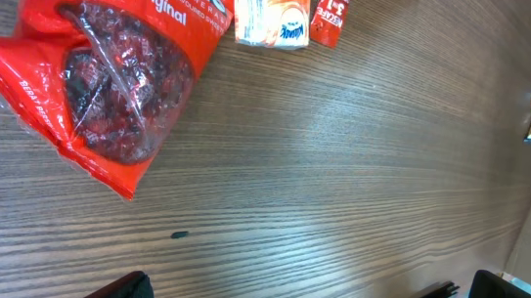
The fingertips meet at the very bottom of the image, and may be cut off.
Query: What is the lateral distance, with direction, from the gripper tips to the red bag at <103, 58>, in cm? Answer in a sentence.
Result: Laterally, the red bag at <103, 58> lies away from the gripper tips by 9.0 centimeters to the left.
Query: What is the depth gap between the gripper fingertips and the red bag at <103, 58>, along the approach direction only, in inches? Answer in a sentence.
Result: Along the gripper's pointing direction, the red bag at <103, 58> lies ahead of the fingertips by 2.9 inches.
